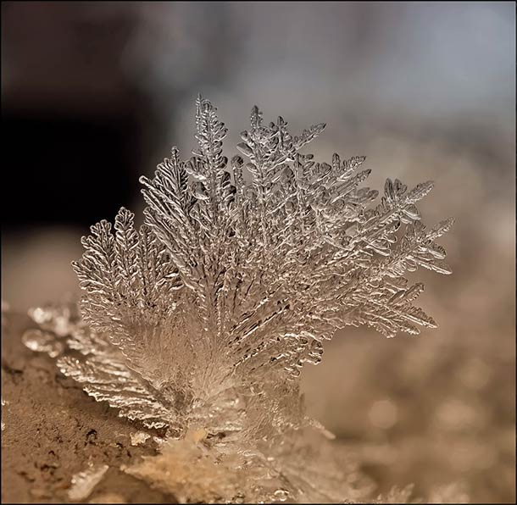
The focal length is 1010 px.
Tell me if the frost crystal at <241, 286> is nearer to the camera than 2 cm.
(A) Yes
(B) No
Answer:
(B)
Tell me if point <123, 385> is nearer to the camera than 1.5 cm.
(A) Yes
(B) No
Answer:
(B)
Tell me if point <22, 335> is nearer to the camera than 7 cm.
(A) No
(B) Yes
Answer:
(B)
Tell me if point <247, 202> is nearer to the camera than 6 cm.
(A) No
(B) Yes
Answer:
(B)
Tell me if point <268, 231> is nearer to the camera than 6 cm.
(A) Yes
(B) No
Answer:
(A)
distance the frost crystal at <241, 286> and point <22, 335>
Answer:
0.011 m.
